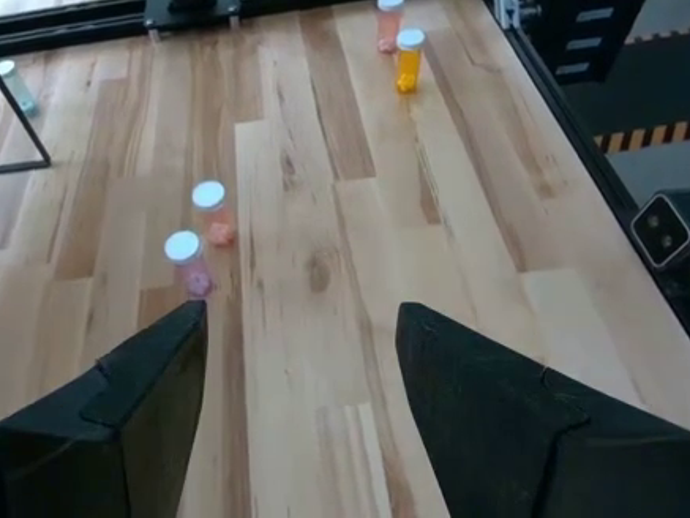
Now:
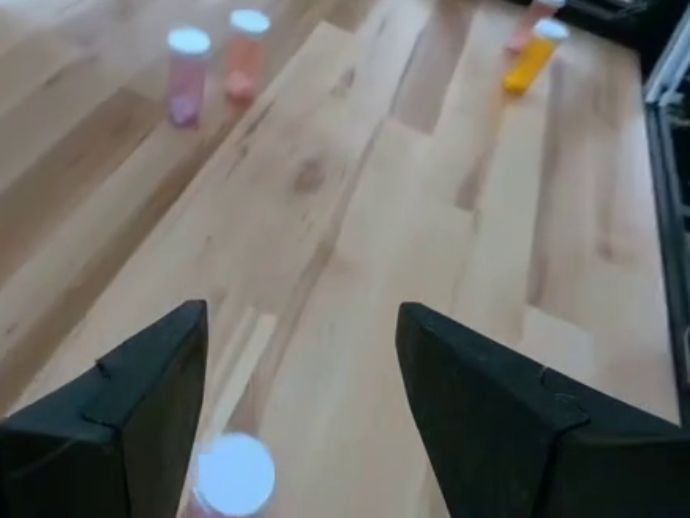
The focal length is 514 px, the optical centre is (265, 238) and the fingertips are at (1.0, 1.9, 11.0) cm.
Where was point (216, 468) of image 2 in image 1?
out of view
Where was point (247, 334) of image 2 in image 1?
[358, 428]
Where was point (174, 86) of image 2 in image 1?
[182, 272]
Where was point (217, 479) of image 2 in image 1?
out of view
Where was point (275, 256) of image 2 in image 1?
[337, 355]
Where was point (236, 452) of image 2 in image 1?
out of view
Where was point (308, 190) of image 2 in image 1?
[324, 285]
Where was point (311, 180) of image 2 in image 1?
[321, 275]
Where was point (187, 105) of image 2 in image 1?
[200, 278]
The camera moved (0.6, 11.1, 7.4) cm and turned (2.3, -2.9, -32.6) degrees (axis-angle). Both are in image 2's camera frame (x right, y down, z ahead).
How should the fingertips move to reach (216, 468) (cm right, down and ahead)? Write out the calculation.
In image 1: out of view, so can't triangulate
Depth ≈ 16.7 cm
Right of the camera = (x − centre x) × depth / focal length = (216 − 265) × 16.7 / 514 = -1.6 cm
Down from the camera = (y − centre y) × depth / focal length = (468 − 238) × 16.7 / 514 = 7.5 cm
Offset = (right, down, depth) − fingertips = (-1.6, 7.5, 16.7) − (1.0, 1.9, 11.0) = (-2.6, 5.6, 5.7) cm
Would the fingertips close on that exact spot? no
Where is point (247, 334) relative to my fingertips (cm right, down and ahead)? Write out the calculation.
In image 1: (358, 428)
Lens distortion: small
Corrected for the turn = (358, 428) rotated by (-2.3, 2.9, 32.6) degrees = (260, 480)
Disparity in y = 480 − 334 = 146 px
Pixels from centre = 480 − 238 = 242 px
Depth = (focal length × move down − pixels from centre × move ahead) / disparity = (514 × 11.1 − 242 × 7.4) / 146 = (5705.4 − 1790.8) / 146 = 3914.6 / 146 = 26.8 cm
Right of the camera = (x − centre x) × depth / focal length = (247 − 265) × 26.8 / 514 = -0.9 cm
Down from the camera = (y − centre y) × depth / focal length = (334 − 238) × 26.8 / 514 = 5.0 cm
Offset = (right, down, depth) − fingertips = (-0.9, 5.0, 26.8) − (1.0, 1.9, 11.0) = (-1.9, 3.1, 15.8) cm
Would the fingertips close on that exact spot? no
